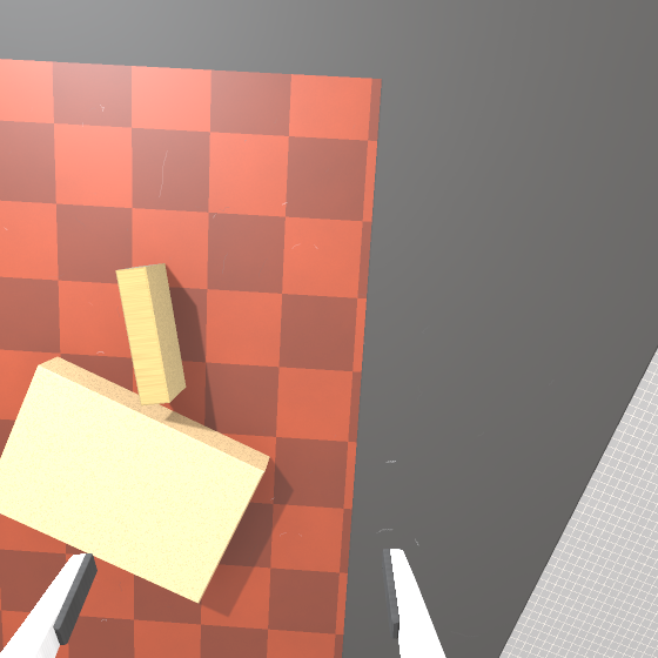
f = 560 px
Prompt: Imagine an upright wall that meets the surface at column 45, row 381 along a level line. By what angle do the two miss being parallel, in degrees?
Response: 90 deg

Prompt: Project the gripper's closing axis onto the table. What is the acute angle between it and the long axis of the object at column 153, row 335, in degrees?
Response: 84 deg

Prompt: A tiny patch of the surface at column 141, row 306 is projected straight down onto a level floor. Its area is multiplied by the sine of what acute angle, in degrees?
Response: 90 deg

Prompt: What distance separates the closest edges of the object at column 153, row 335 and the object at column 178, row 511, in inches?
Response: 0.3 inches

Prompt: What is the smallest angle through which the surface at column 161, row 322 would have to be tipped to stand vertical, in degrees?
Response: 1 deg

